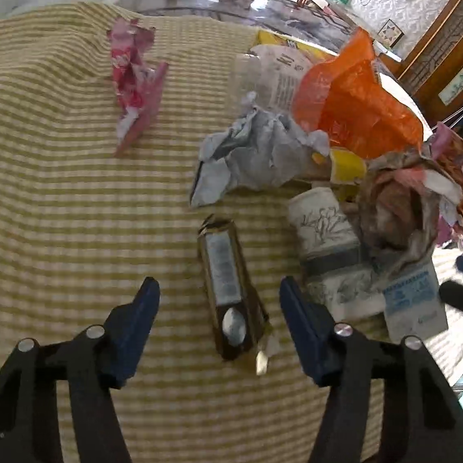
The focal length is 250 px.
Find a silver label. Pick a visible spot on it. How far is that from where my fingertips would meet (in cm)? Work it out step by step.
Where the fingertips would meet: pixel (219, 283), depth ≈ 13.1 cm
Silver label: pixel (228, 288), depth ≈ 11.8 cm
Forward = object depth - fingertip depth = 11.8 - 13.1 = -1.3 cm
Right of the fingertips ≈ 0.4 cm
Down from the fingertips ≈ -0.1 cm
Distance = sqrt(forward^2 + right^2 + down^2) = sqrt((-1.3)^2 + 0.4^2 + (-0.1)^2) = 1.4 cm
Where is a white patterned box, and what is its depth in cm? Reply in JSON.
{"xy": [328, 231], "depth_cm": 13.9}
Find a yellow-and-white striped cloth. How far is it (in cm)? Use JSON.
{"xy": [37, 165], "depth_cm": 15.9}
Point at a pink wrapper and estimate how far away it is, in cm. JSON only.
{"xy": [135, 79], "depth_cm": 18.0}
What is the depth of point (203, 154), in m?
0.165
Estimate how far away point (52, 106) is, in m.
0.175
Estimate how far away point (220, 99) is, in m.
0.228
